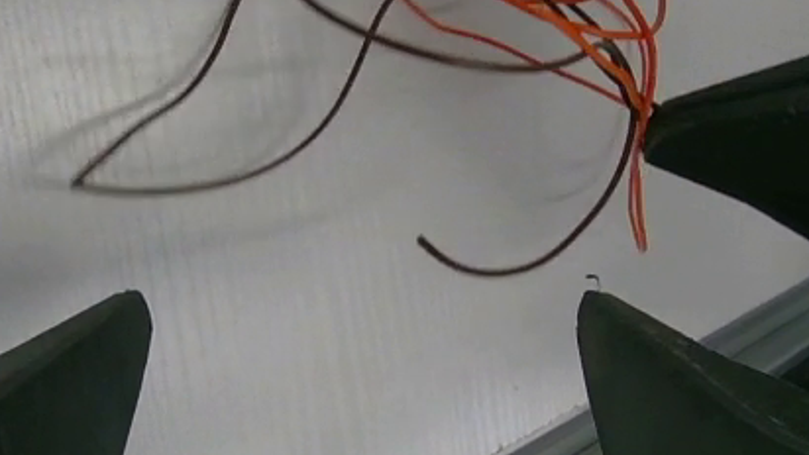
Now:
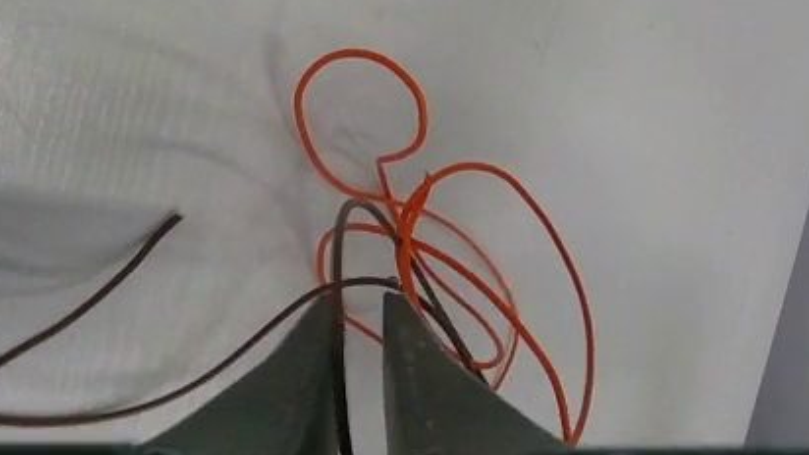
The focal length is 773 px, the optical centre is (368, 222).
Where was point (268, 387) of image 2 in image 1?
on the gripper
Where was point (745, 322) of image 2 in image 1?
out of view
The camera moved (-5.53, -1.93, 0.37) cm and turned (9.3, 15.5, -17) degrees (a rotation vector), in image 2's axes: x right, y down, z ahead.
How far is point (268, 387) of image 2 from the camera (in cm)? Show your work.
In image 1: it moves with the camera, so can't triangulate
Estimated depth ≈ 9.6 cm
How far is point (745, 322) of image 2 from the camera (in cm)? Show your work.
In image 1: out of view, so can't triangulate
Estimated depth ≈ 58.5 cm
